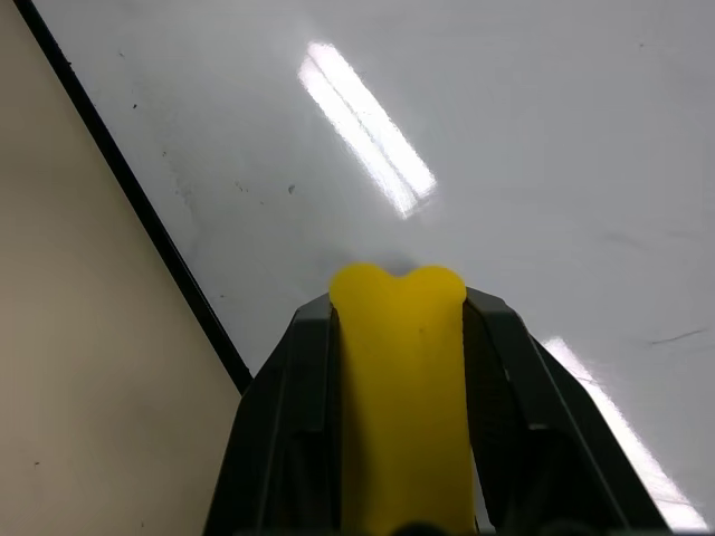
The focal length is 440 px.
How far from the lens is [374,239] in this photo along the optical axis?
0.393 feet

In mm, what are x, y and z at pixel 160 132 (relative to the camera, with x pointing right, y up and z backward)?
(-54, 38, -125)

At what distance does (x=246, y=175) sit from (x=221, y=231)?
0.67 inches

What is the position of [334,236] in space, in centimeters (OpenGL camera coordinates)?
(-0.5, 0.9, -12.0)

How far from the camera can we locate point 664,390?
0.351ft

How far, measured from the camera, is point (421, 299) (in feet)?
0.285

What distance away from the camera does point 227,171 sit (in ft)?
0.403

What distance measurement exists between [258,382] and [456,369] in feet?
0.123

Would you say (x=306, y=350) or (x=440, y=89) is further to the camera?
(x=440, y=89)

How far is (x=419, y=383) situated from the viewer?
83mm

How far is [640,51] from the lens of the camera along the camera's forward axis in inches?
4.62

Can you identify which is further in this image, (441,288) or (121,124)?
(121,124)

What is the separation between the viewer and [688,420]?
0.347ft

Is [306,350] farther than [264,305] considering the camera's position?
No

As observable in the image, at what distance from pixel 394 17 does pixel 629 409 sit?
0.121 m

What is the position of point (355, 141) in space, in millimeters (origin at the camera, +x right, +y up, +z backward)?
(1, 35, -122)

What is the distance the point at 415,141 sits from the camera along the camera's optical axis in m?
0.121

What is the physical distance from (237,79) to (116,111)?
36 mm

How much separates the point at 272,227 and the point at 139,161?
43 mm

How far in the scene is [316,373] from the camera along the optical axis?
0.225ft

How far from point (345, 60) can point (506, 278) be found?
0.245 feet
